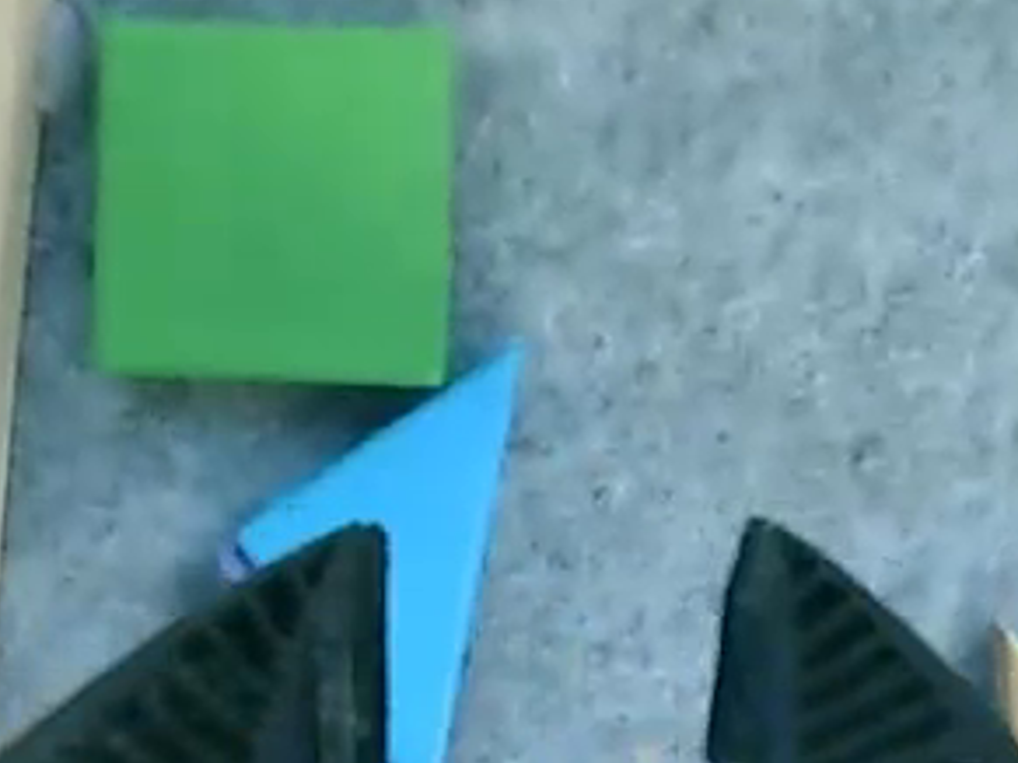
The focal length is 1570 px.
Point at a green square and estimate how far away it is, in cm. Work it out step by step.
Position in the image: (271, 159)
Edge pixels: (269, 378), (277, 24)
Apparent span = √((277 - 269)² + (378 - 24)²) = 354 px
Physical span ≈ 3.5 cm
Depth = focal length × physical span / apparent span = 1570 × 3.5 / 354 = 15.5 cm
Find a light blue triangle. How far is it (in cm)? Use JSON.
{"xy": [421, 481], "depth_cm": 15.9}
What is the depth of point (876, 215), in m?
0.167
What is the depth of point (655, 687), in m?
0.169
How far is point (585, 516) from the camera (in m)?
0.168
